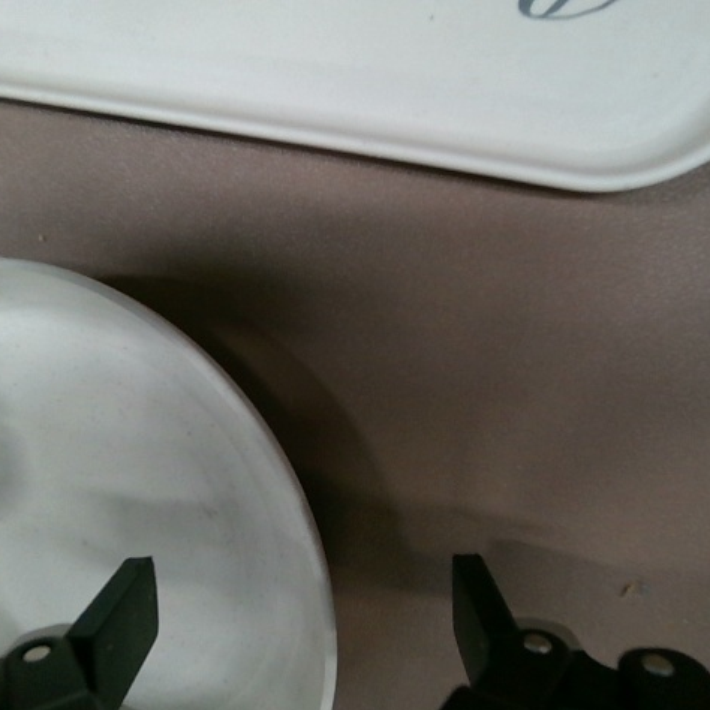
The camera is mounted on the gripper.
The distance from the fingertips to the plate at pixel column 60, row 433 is 97mm.
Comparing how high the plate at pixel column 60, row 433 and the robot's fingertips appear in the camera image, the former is higher.
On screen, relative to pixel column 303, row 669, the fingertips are higher.
